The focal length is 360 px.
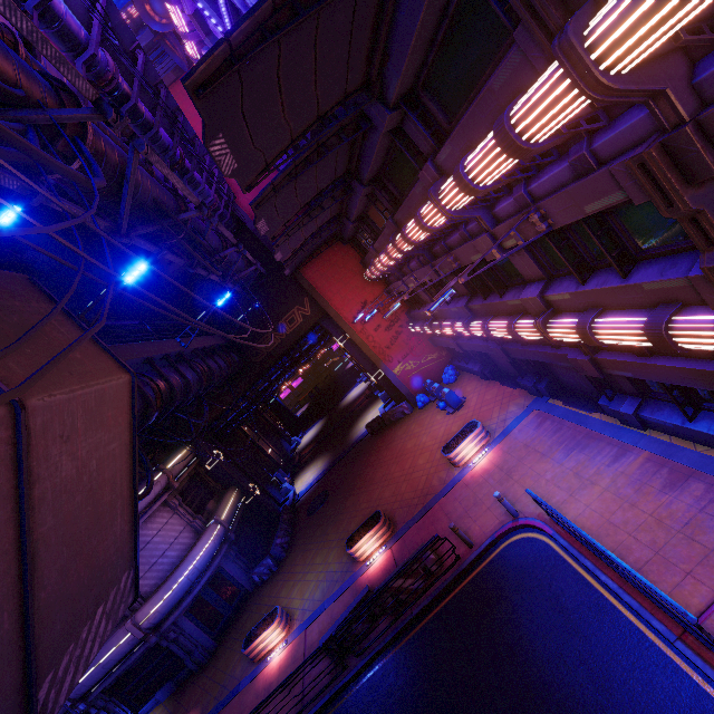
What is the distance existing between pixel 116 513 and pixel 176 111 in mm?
14051

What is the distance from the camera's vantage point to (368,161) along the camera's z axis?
12.2m

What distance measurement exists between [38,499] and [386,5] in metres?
9.79

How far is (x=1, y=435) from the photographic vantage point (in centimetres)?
430

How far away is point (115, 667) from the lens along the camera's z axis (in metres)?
18.2

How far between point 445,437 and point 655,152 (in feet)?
52.5

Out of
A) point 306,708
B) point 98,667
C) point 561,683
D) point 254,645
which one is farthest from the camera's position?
point 98,667

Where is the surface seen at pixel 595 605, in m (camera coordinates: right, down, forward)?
(5.62, 5.86, 8.42)

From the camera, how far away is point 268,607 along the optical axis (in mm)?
18812

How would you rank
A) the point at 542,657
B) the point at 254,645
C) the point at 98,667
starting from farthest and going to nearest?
the point at 98,667 > the point at 254,645 > the point at 542,657

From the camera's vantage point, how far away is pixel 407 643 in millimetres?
11297

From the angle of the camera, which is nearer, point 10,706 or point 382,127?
point 10,706

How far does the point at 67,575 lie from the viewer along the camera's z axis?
5531mm

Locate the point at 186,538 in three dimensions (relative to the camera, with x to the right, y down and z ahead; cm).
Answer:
(-980, 1044, 2056)

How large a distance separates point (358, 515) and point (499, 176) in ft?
57.3

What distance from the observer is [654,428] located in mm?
10523

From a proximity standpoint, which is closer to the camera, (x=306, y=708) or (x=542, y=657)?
(x=542, y=657)

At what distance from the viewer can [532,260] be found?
390 inches

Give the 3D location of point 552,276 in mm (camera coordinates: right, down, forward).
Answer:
(5416, -2237, 9875)

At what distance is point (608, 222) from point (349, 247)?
18.4 meters

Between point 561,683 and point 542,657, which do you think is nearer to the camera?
point 561,683

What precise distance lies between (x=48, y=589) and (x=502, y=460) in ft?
45.7

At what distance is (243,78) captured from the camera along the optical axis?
18.7 feet
